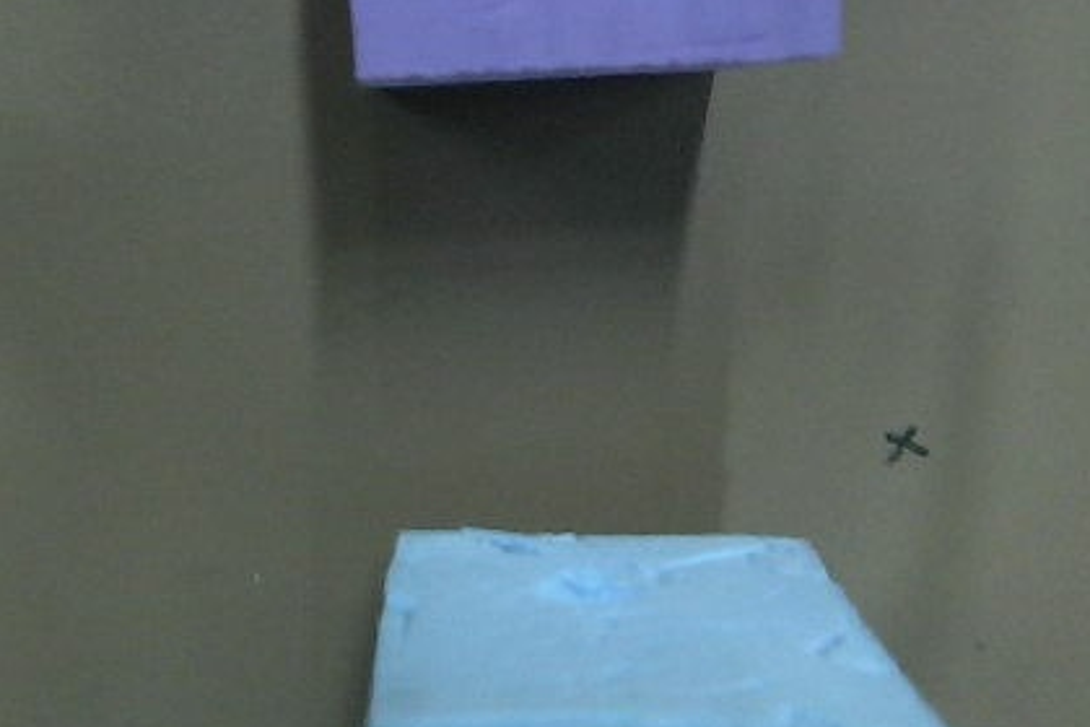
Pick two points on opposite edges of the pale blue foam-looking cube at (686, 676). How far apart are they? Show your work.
Physical size ≈ 6.0 cm
Edge pixels: (375, 676), (901, 676)
Size in pixels = 901 - 375 = 526 px
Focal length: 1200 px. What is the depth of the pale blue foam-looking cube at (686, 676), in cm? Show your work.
Distance from the camera = focal length * physical size / size in pixels = 1200 * 6.0 / 526 = 13.7 cm
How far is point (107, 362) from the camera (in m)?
0.202
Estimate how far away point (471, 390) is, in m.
0.207
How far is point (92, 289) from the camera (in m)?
0.201
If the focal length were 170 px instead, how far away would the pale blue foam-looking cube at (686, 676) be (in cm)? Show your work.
Distance from the camera = focal length * physical size / size in pixels = 170 * 6.0 / 526 = 1.9 cm
